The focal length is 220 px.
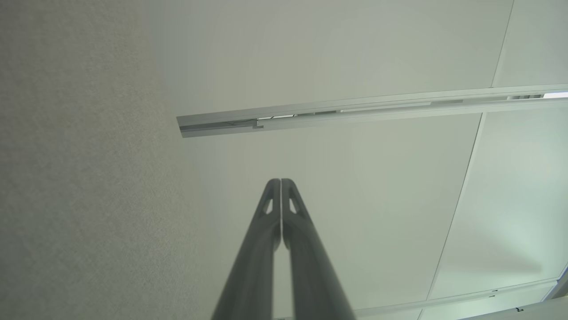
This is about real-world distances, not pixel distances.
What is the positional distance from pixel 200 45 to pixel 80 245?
0.583 m

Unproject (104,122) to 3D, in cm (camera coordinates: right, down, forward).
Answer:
(-15.1, -3.9, 17.7)

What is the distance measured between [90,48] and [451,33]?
0.863 meters

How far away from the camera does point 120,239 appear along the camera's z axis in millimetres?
184

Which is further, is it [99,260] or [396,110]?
[396,110]

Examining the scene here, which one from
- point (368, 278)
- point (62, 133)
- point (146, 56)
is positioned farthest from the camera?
point (368, 278)

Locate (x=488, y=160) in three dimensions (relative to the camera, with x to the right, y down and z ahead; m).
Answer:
(0.841, -0.034, 0.854)

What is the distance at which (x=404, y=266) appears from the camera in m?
1.088

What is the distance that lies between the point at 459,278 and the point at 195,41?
1.710m

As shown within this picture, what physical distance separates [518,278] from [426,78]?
5.181 feet

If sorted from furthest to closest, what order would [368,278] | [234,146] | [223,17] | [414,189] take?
[368,278] → [414,189] → [234,146] → [223,17]

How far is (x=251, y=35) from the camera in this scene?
1.889ft

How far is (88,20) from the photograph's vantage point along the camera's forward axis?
16.4 centimetres

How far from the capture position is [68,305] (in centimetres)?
13.3

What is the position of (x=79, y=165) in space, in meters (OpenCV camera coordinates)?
(-0.148, -0.003, 0.151)

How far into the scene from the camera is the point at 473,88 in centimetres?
70.7

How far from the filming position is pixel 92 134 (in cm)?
16.4

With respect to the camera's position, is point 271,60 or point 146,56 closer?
point 146,56

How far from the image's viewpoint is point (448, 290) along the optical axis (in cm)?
124.6

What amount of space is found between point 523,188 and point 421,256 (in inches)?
21.99

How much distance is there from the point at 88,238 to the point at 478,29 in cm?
100.2

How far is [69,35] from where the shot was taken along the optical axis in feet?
0.483

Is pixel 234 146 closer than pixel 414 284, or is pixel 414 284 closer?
pixel 234 146
